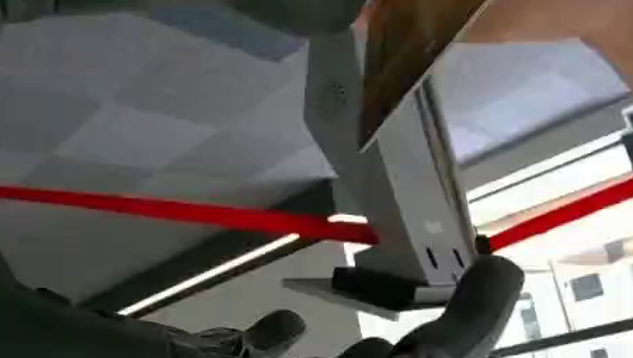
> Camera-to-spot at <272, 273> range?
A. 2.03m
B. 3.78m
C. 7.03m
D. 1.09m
B
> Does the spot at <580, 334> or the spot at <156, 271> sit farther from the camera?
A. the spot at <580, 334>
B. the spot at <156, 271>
B
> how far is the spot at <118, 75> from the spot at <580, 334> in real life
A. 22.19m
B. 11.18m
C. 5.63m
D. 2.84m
D
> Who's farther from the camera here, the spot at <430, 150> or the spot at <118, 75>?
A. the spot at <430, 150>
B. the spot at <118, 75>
B
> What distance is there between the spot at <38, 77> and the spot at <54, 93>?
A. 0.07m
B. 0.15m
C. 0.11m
C
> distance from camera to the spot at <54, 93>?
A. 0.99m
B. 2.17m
B
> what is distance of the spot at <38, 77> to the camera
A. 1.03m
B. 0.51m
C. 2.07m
C
